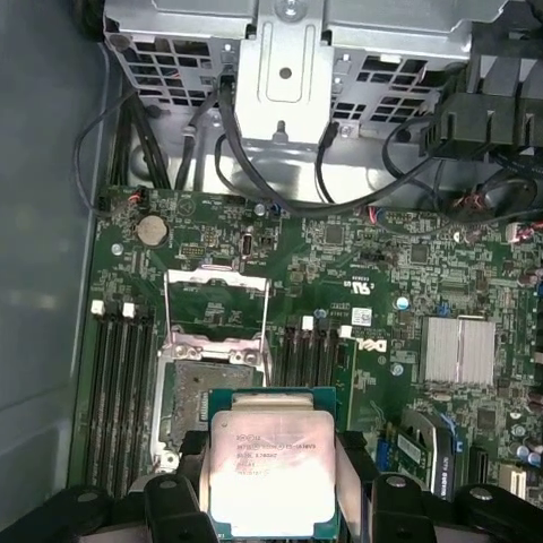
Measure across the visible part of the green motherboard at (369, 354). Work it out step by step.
Actual size ≈ 30.4 cm
Edge pixels: (83, 339), (538, 364)
Apparent size = √((538 - 83)² + (364 - 339)²) = 456 px
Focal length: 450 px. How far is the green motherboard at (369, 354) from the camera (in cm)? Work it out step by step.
Depth = focal length × actual size / apparent size = 450 × 30.4 / 456 = 30.0 cm
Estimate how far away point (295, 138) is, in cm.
22.7
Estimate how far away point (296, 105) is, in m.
0.23
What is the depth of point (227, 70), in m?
0.26
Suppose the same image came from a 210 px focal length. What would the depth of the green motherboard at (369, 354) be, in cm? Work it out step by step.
Depth = focal length × actual size / apparent size = 210 × 30.4 / 456 = 14.0 cm
